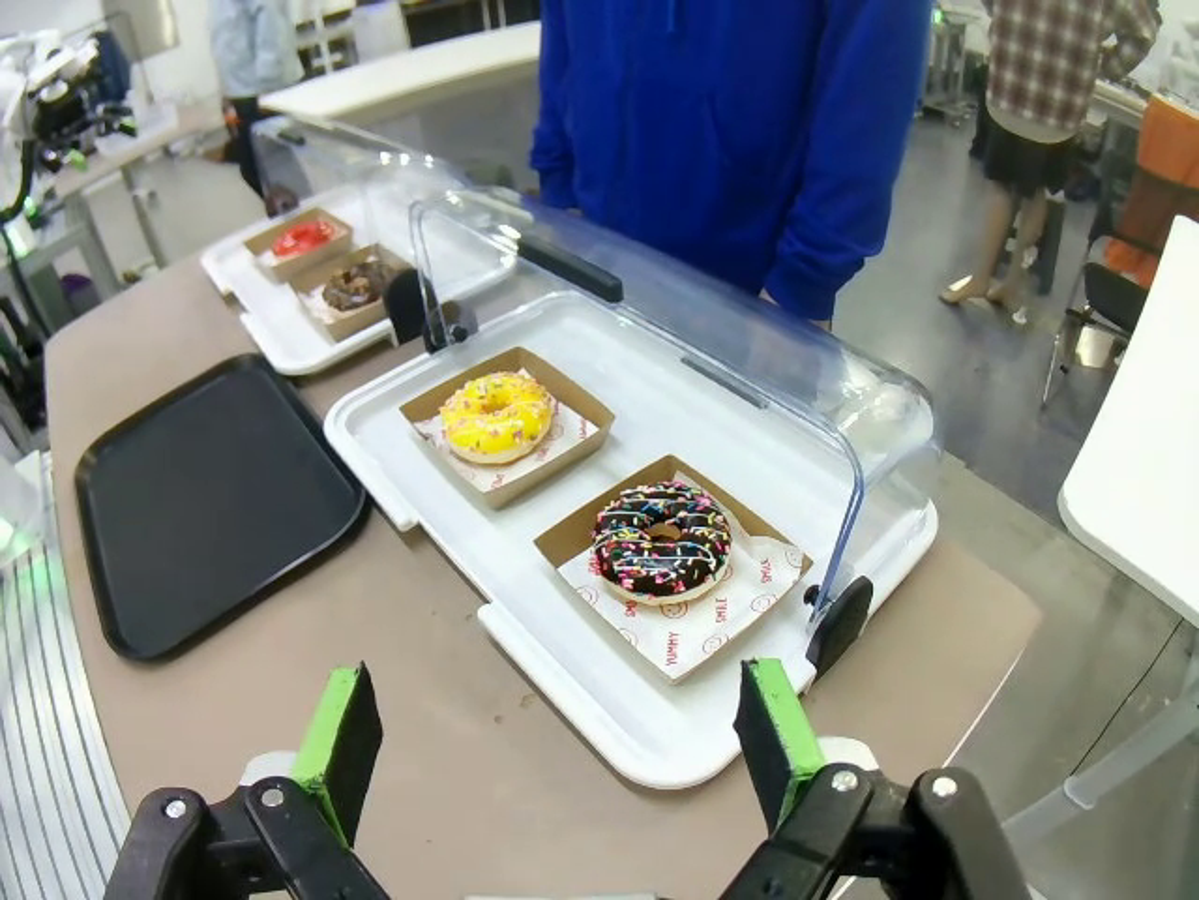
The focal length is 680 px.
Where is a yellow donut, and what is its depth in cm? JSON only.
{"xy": [497, 417], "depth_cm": 54.1}
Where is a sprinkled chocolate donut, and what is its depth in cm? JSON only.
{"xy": [660, 539], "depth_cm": 44.1}
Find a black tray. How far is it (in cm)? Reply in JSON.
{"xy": [214, 495], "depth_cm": 54.9}
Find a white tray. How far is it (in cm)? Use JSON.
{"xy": [664, 732], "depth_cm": 38.4}
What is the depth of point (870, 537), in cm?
35.3
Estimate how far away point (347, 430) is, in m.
0.58
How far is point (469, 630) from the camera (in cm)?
44.7
